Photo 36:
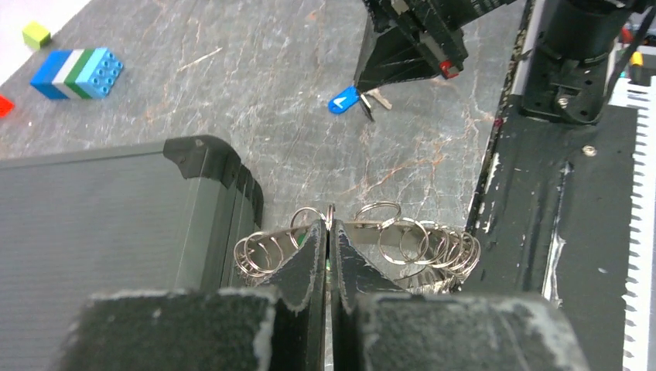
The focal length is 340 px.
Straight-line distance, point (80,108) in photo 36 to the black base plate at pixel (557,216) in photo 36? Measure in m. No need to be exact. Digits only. 0.58
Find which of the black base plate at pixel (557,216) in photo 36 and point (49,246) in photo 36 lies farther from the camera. black base plate at pixel (557,216) in photo 36
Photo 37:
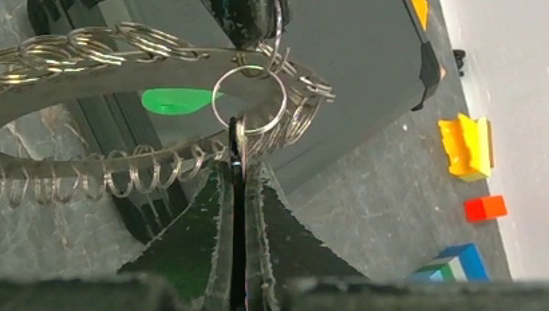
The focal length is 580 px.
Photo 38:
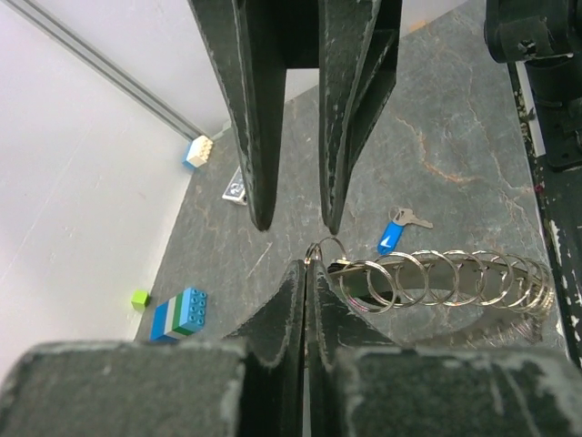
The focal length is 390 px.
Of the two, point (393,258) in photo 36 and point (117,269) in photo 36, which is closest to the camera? point (117,269) in photo 36
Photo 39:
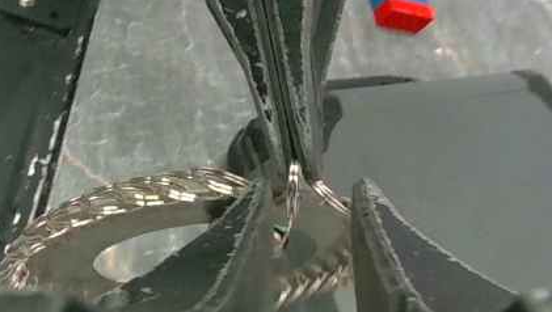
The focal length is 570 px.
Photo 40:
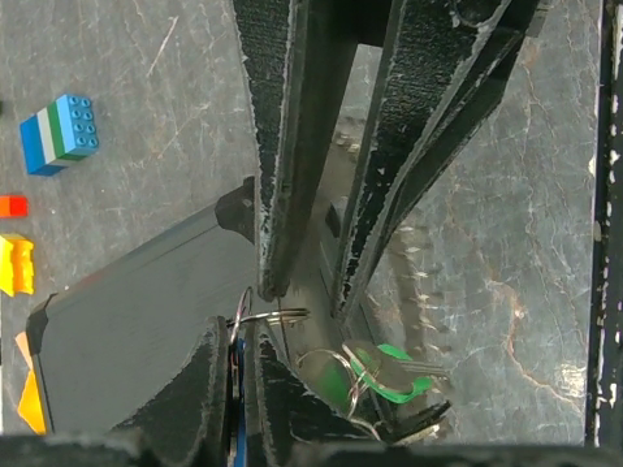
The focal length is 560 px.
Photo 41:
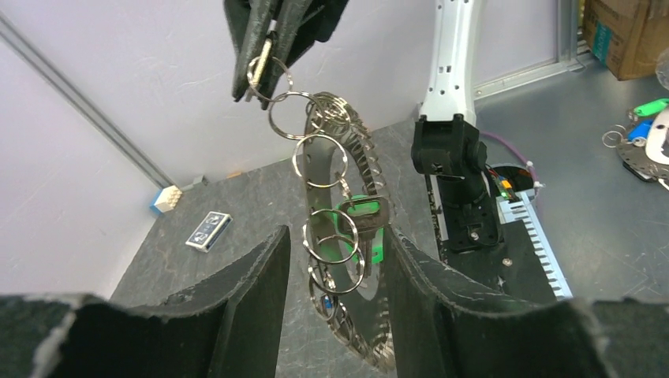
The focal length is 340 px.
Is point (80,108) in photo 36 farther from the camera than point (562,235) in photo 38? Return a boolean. True
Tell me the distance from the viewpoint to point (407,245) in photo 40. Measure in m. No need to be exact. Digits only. 0.45
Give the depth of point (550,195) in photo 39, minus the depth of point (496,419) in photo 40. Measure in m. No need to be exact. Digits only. 0.07
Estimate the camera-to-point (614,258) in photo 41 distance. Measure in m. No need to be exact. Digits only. 0.38
